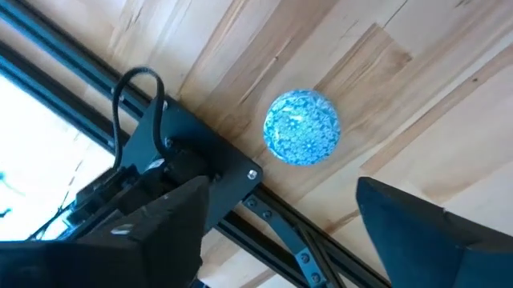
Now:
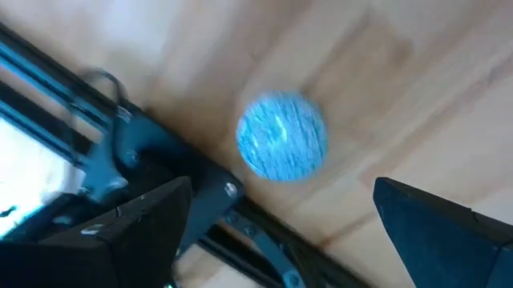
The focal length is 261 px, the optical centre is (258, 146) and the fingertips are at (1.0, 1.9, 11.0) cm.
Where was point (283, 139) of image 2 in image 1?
[304, 129]
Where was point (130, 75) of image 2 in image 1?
[169, 73]
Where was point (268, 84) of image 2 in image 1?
[290, 81]
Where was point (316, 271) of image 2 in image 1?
[323, 252]
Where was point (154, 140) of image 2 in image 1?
[186, 128]
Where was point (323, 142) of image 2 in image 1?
[336, 132]
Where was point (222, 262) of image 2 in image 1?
[237, 245]
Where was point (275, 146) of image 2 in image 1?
[296, 136]
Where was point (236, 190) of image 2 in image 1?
[257, 175]
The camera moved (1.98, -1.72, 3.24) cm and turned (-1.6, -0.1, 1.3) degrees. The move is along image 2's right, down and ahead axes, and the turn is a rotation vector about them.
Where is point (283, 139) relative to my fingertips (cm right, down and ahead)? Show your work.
In image 1: (304, 129)
Lens distortion: small
Without the rotation = (304, 129) rotated by (1.6, 0.1, -1.3) degrees = (304, 121)
Disparity in x = 304 - 283 = 21 px
Pixels from centre = 304 - 258 = 46 px
Depth = (focal length * move right - pixels from centre * move ahead) / disparity = (261 * 1.98 - 46 * 3.24) / 21 = (516.78 - 149.04) / 21 = 367.74 / 21 = 17.5 cm
Right of the camera = (x - centre x) * depth / focal length = (283 - 258) * 17.5 / 261 = 1.7 cm
Down from the camera = (y - centre y) * depth / focal length = (139 - 146) * 17.5 / 261 = -0.5 cm
From the fingertips = (right, down, depth) - fingertips = (1.7, -0.5, 17.5) - (1.0, 1.9, 11.0) = (0.7, -2.4, 6.5) cm
Is that point where the fingertips would close? no
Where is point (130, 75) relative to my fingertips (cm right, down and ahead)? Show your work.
In image 1: (169, 73)
Lens distortion: small
Without the rotation = (169, 73) rotated by (1.6, 0.1, -1.3) degrees = (167, 67)
Disparity in x = 167 - 130 = 37 px
Pixels from centre = 167 - 258 = -91 px
Depth = (focal length * move right - pixels from centre * move ahead) / disparity = (261 * 1.98 - (-91) * 3.24) / 37 = (516.78 - (-294.84)) / 37 = 811.62 / 37 = 21.9 cm
Right of the camera ≈ -10.9 cm
Down from the camera ≈ -6.0 cm
From the fingertips = (right, down, depth) - fingertips = (-10.9, -6.0, 21.9) - (1.0, 1.9, 11.0) = (-11.9, -7.9, 10.9) cm
Is that point where the fingertips would close? no
